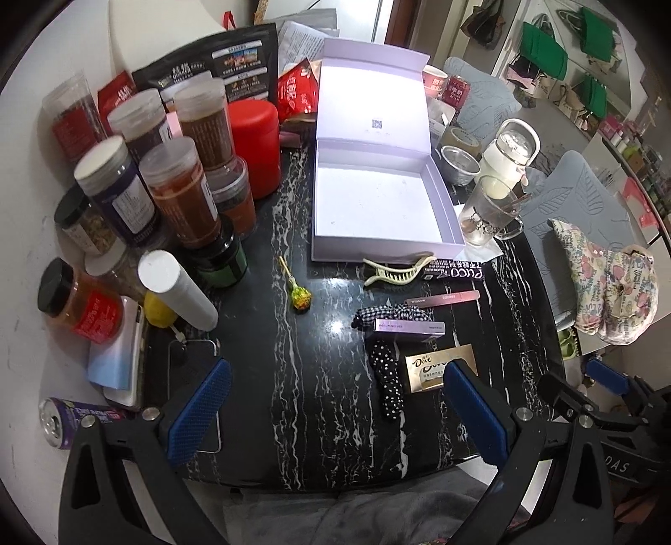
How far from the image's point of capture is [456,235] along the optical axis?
0.36 metres

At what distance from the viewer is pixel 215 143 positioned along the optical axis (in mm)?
234

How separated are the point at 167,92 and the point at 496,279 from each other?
2.015ft

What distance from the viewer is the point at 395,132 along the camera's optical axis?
416 millimetres

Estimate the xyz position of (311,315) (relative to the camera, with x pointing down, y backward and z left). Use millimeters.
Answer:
(41, -330, 29)

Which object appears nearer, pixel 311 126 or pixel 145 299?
pixel 145 299

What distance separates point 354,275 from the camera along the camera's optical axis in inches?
14.26

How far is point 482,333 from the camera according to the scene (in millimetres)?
343

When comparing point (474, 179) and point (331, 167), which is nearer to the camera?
point (331, 167)

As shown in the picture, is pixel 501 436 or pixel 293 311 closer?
pixel 501 436

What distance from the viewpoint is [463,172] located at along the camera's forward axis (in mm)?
428

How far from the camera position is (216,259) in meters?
0.27

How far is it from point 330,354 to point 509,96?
2.861ft

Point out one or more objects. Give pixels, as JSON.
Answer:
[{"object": "Dove bar", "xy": [440, 371]}]

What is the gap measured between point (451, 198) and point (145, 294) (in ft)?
1.81

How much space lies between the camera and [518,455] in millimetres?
45

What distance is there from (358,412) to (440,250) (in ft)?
0.81

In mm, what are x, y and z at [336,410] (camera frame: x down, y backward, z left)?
(151, -281, -2)
